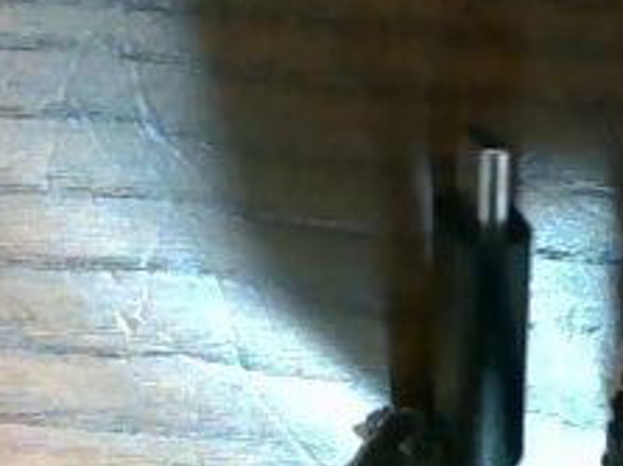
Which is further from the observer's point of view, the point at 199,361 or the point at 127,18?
the point at 199,361

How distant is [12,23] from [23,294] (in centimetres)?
2.9

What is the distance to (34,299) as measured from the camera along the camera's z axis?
0.096m

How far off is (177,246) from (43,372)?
0.023m

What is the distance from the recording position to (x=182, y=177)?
0.277 feet

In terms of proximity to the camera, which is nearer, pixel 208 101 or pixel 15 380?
pixel 208 101

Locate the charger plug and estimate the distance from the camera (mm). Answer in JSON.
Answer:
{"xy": [490, 224], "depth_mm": 81}

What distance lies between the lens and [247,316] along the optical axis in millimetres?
93

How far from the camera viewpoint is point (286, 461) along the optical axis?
104 mm

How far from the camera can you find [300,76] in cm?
7.6

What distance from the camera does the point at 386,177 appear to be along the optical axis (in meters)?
0.081

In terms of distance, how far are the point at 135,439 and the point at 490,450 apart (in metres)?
0.038

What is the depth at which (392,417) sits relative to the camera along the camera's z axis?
0.318 feet

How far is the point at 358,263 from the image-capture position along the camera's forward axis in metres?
0.087

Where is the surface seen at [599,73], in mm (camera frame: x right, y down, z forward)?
(24, -13, 71)

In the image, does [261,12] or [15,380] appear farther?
[15,380]

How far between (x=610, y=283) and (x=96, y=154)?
1.89 inches

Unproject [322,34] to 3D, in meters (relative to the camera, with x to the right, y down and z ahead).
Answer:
(0.001, -0.016, 0.074)
